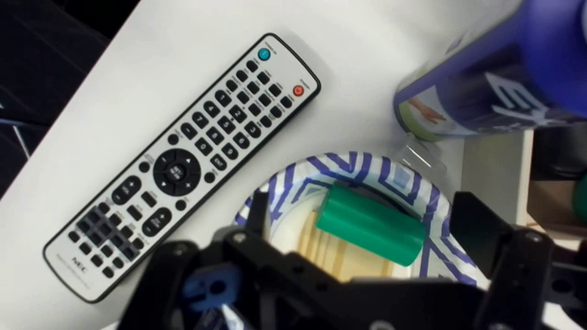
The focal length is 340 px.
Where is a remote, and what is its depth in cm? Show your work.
Location: (221, 131)
Edge pixels: (62, 282), (298, 56)
Span in pixels = sqrt((298 - 62)^2 + (282 - 56)^2) = 327 px
Actual span: about 20.5 cm
Depth = focal length * actual span / span in pixels = 340 * 20.5 / 327 = 21.3 cm
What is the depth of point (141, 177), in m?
0.211
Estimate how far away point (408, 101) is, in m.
0.198
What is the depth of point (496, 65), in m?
0.110
